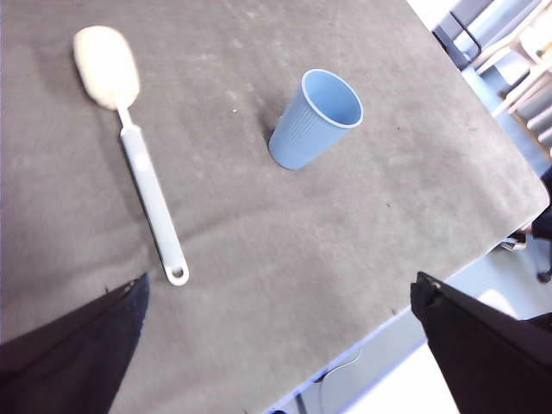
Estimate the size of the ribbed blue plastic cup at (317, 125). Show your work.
Physical size ≈ 12.0 cm
Edge pixels: (295, 168), (342, 79)
Size in the image = √((342 - 295)² + (168 - 79)²) = 101 px
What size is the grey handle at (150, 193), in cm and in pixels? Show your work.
Physical size ≈ 16.8 cm
Edge pixels: (128, 126), (181, 285)
Size in the image = √((181 - 128)² + (285 - 126)²) = 168 px
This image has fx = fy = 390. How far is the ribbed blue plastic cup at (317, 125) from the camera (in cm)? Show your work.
Distance = focal length · physical size / size in the image = 390 · 12.0 / 101 = 46.3 cm
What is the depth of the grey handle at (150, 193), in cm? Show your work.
Distance = focal length · physical size / size in the image = 390 · 16.8 / 168 = 39.0 cm
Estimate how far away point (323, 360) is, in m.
0.39
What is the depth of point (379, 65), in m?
0.74
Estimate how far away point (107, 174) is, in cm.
37.6
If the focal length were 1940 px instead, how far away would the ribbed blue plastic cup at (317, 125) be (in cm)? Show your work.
Distance = focal length · physical size / size in the image = 1940 · 12.0 / 101 = 230.5 cm
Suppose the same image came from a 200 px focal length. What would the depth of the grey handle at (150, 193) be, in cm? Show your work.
Distance = focal length · physical size / size in the image = 200 · 16.8 / 168 = 20.0 cm
